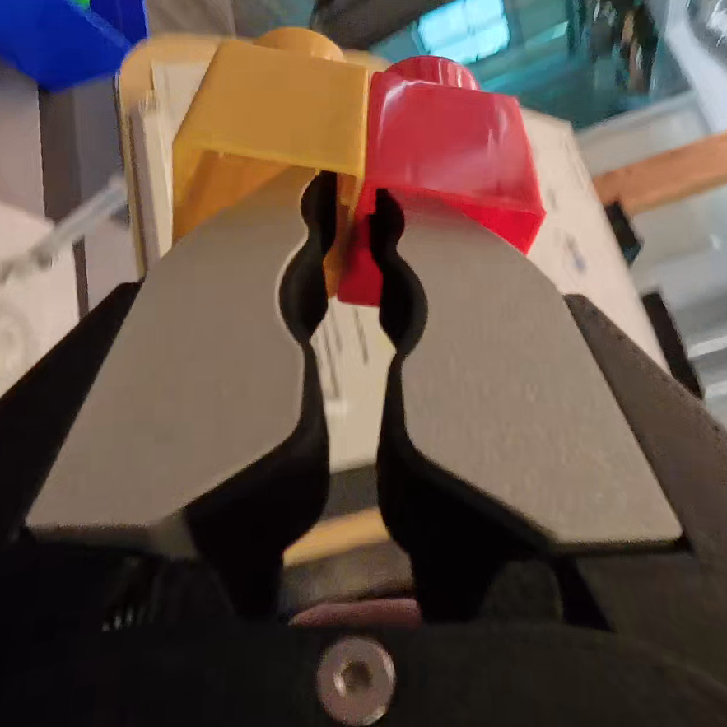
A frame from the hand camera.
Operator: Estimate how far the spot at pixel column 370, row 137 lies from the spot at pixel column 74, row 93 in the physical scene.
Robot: Around 24.5 inches
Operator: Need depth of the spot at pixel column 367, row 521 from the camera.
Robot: Around 15.3 inches
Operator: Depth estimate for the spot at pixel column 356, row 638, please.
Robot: Around 2.3 inches
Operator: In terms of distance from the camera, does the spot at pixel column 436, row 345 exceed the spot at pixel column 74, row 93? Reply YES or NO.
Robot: NO
